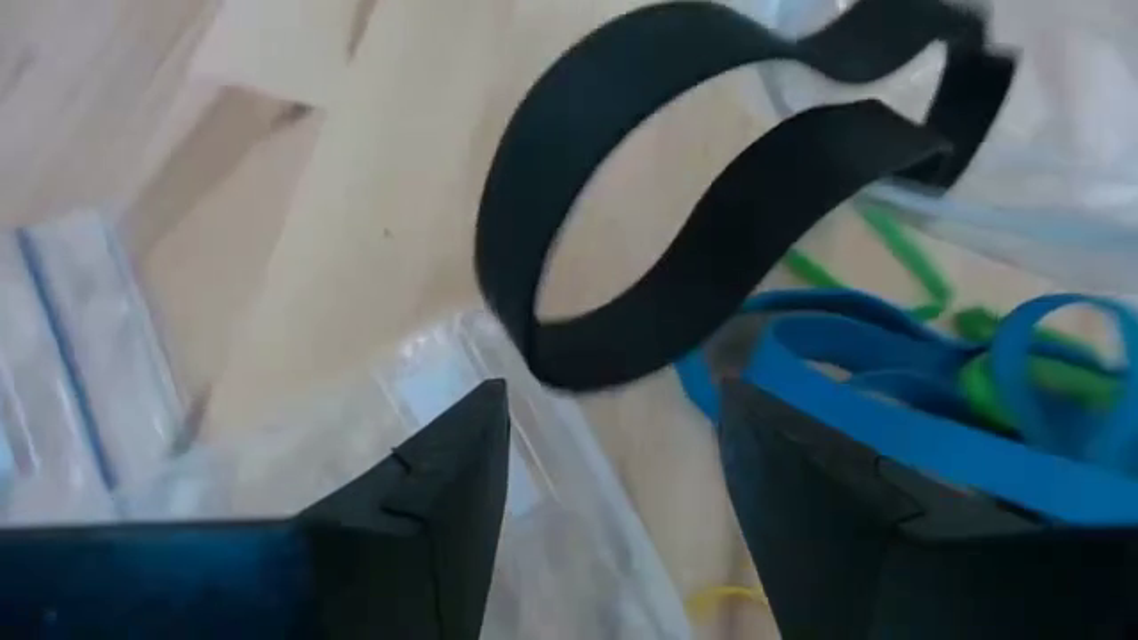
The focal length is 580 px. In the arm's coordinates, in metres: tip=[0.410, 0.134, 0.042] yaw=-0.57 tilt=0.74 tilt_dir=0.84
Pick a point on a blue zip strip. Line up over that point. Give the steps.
Blue zip strip: pixel (29, 251)
Where the gripper would land: (578, 458)
Gap right in the image ≈ -0.146 m
Gap up in the image ≈ 0.048 m
Image right, in the arm's axes = (cos(yaw), sin(yaw)) = (cos(-0.57), sin(-0.57)) = (0.842, -0.540)
Image up, in the arm's axes = (-sin(yaw), cos(yaw)) = (0.540, 0.842)
Move = gap right · image right + gap up · image up = -0.146 · (0.842, -0.540) + 0.048 · (0.540, 0.842) = (-0.097, 0.119) m
Goal = tip + move = (0.410, 0.134) + (-0.097, 0.119) = (0.313, 0.253) m
Length of the move = √((-0.097)² + 0.119²) = 0.154 m
Lined up before the move (within 0.02 m)? 0.154 ≥ 0.02, so no
